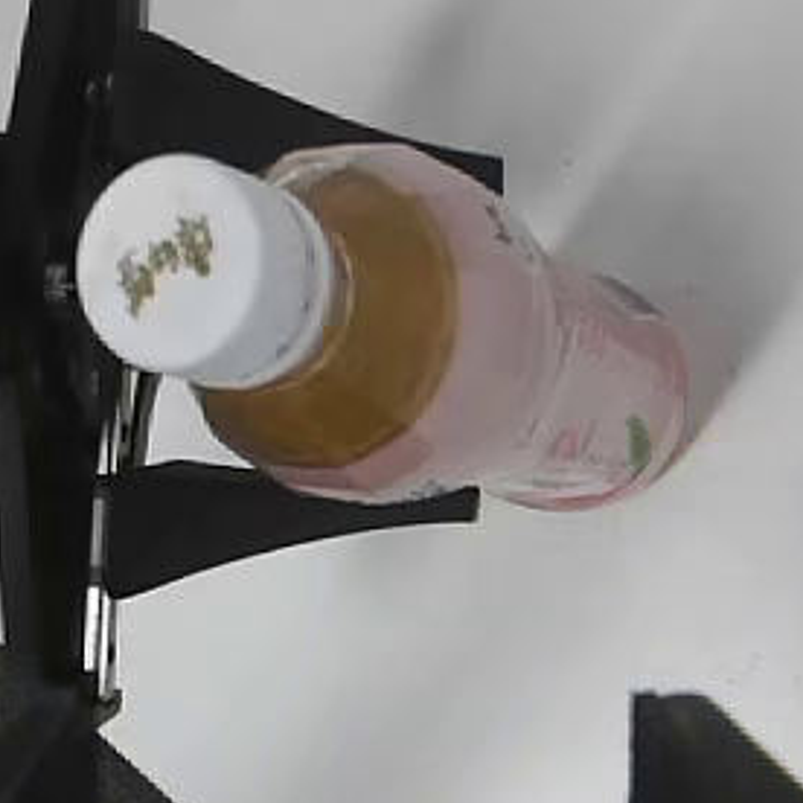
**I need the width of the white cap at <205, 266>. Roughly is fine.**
4 cm

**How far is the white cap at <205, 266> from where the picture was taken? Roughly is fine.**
21 cm

